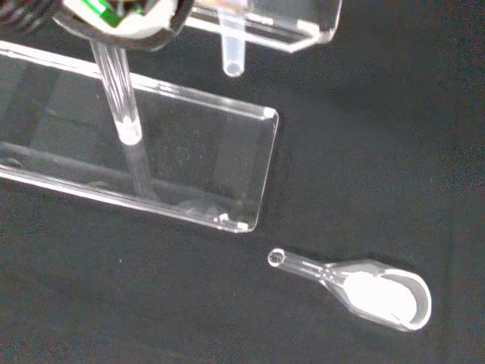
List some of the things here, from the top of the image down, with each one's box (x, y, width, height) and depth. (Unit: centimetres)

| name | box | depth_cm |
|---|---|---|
| clear plastic tray | [186, 0, 156, 53] | 15.1 |
| clear glass tube | [91, 41, 51, 105] | 24.2 |
| clear plastic tray | [0, 42, 278, 190] | 33.2 |
| clear plastic scoop | [268, 249, 163, 82] | 30.4 |
| clear glass tube | [268, 249, 80, 37] | 31.1 |

